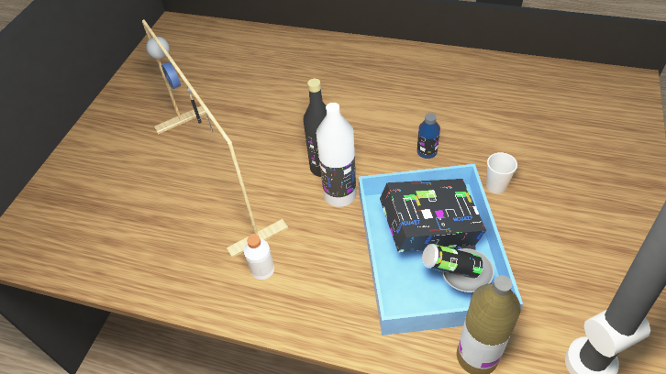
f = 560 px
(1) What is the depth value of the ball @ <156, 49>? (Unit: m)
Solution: I'd say 1.40 metres.
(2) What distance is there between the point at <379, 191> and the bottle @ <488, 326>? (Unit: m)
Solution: About 0.56 metres apart.
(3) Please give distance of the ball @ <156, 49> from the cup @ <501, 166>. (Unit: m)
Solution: approx 0.93 metres
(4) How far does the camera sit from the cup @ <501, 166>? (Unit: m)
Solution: Looks like 1.45 metres.
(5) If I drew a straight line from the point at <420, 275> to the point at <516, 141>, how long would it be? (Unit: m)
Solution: Close to 0.52 metres.
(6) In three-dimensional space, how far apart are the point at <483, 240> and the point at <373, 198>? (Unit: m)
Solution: I get 0.30 metres.
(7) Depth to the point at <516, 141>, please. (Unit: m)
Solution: The point at <516, 141> sits about 1.57 metres away.
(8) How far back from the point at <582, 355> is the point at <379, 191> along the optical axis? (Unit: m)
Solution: That's about 0.35 metres.
